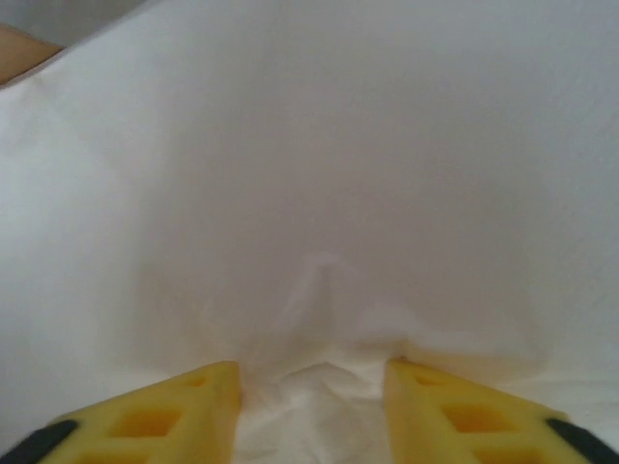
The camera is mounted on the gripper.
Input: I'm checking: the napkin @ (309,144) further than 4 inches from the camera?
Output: No
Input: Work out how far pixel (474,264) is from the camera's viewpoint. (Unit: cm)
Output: Depth: 7 centimetres.
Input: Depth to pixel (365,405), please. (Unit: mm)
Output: Somewhere near 87 millimetres.
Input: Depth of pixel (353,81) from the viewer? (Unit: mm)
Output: 74 millimetres from the camera.
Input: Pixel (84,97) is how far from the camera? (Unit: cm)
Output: Approximately 9 centimetres.
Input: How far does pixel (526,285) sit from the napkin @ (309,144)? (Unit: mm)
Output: Somewhere around 51 millimetres.
